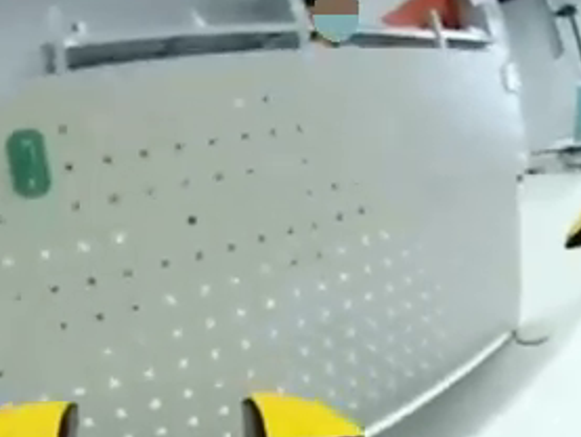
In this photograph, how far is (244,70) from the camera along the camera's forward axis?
0.322 m

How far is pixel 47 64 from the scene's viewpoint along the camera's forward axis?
89.59 inches

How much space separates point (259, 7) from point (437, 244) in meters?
3.014

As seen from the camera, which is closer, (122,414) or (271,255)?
(122,414)

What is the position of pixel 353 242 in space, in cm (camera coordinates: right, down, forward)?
(5.5, 2.1, 38.4)

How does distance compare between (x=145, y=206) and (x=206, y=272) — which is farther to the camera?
(x=206, y=272)

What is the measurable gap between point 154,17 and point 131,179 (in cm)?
278.5

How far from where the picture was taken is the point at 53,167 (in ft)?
0.824

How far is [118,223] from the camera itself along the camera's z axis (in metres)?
0.276

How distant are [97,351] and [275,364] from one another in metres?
0.143

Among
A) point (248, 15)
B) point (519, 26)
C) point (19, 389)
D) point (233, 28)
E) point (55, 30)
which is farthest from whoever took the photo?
point (519, 26)

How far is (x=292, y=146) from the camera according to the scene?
0.346 meters

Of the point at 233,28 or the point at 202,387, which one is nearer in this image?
the point at 202,387

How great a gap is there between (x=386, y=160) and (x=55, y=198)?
284mm

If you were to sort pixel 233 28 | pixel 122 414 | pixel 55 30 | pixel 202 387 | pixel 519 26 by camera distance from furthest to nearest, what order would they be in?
pixel 519 26, pixel 233 28, pixel 55 30, pixel 202 387, pixel 122 414

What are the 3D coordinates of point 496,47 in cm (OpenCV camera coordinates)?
(238.9, -174.5, 429.4)

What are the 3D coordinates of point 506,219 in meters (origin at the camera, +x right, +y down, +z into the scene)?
(0.284, 0.005, 0.529)

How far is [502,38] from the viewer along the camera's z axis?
14.671ft

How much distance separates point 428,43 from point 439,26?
7.25 inches

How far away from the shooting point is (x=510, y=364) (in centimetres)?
48.8

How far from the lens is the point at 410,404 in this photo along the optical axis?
0.446 meters

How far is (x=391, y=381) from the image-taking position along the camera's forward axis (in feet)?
1.393

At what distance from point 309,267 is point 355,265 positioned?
50 mm
